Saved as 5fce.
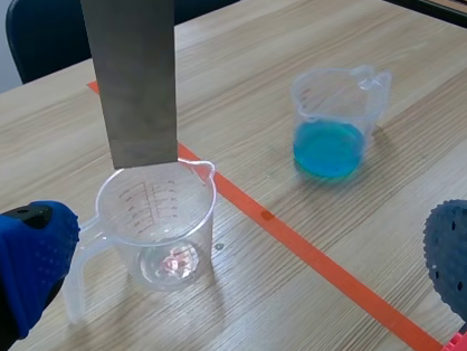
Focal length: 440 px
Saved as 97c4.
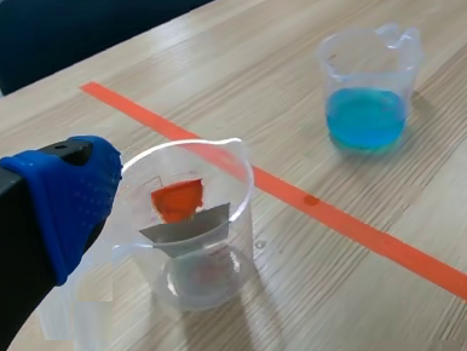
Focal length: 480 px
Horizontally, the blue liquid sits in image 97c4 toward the right.
